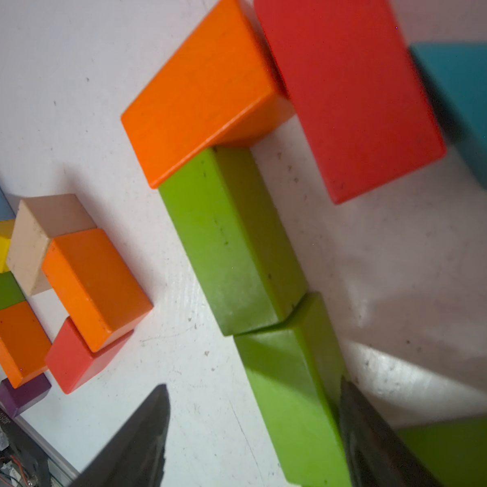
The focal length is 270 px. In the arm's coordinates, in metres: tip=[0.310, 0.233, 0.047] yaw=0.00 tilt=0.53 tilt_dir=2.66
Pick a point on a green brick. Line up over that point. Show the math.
Green brick: pixel (296, 404)
Spot straight below the gripper: (272, 378)
Gap right in the picture ≈ 0.010 m
Gap up in the picture ≈ -0.007 m
Picture right, in the arm's axes = (cos(yaw), sin(yaw)) = (cos(0.00), sin(0.00)) = (1.000, 0.000)
Picture up, in the arm's axes = (-sin(yaw), cos(yaw)) = (0.000, 1.000)
Move = gap right · picture right + gap up · picture up = 0.010 · (1.000, 0.000) + (-0.007) · (0.000, 1.000) = (0.010, -0.007) m
Target = tip + move = (0.310, 0.233) + (0.010, -0.007) = (0.320, 0.226) m
Length of the move = √(0.010² + (-0.007)²) = 0.012 m
Lined up already (within 0.02 m)? 0.012 < 0.02, so yes
